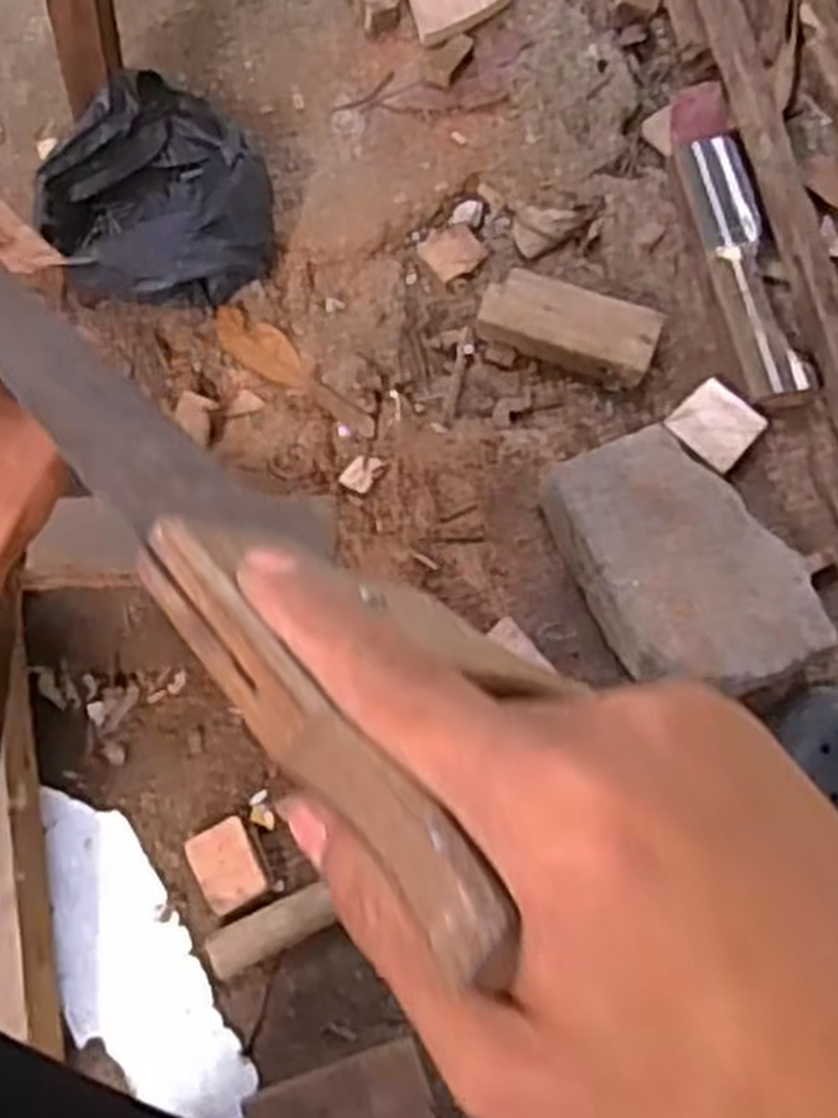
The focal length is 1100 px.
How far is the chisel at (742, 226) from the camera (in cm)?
93.5
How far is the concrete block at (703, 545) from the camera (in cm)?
80.8
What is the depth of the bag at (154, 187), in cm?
94.3
